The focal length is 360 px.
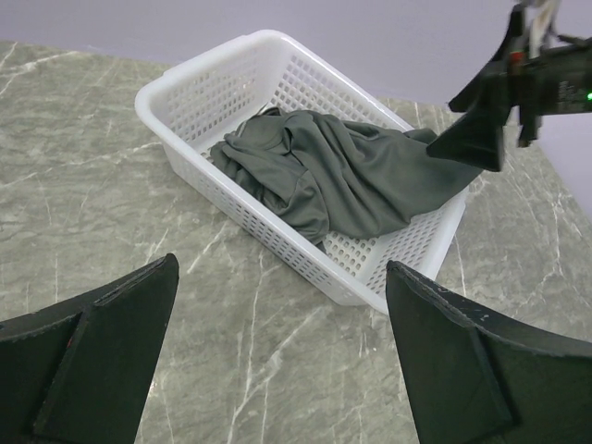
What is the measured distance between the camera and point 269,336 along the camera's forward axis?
0.385m

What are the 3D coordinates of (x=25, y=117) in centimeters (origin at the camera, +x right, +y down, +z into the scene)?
(-31.5, -12.5, 41.8)

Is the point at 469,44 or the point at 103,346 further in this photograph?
the point at 469,44

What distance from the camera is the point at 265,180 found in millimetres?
408

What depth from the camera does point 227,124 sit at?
1.676 ft

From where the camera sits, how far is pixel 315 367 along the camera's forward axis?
0.385 meters

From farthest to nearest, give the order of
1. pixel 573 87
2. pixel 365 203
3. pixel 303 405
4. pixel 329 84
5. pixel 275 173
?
1. pixel 329 84
2. pixel 365 203
3. pixel 275 173
4. pixel 303 405
5. pixel 573 87

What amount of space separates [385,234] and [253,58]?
29.6 centimetres

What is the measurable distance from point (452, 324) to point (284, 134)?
385mm

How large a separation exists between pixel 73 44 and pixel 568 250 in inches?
34.14

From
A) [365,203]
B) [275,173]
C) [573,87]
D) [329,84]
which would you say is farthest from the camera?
[329,84]

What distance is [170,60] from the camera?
1.782 feet

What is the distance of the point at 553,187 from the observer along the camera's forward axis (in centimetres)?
74.5

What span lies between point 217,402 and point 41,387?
0.980 feet

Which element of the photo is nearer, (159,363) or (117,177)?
(159,363)

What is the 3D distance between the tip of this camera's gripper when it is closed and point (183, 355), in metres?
0.248

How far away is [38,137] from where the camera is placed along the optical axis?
16.17 inches

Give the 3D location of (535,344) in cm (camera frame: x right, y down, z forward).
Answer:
(4.4, 2.2, 6.6)

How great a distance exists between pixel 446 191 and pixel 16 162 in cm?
48.9

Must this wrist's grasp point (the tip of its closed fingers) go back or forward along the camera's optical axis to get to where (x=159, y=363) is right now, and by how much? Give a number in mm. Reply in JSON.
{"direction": "forward", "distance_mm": 188}

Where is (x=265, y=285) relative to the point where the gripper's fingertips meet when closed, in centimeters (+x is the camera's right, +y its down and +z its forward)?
(-2.8, 5.2, 26.4)

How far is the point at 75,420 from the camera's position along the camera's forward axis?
8.2 centimetres

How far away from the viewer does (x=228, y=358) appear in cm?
36.0

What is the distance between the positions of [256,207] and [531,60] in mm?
261

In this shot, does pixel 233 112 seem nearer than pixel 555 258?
Yes

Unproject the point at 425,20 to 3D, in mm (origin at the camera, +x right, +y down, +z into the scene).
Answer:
(212, -329, 578)

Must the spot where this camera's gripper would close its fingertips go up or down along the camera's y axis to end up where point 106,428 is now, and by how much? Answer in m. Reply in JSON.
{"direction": "down", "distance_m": 0.037}
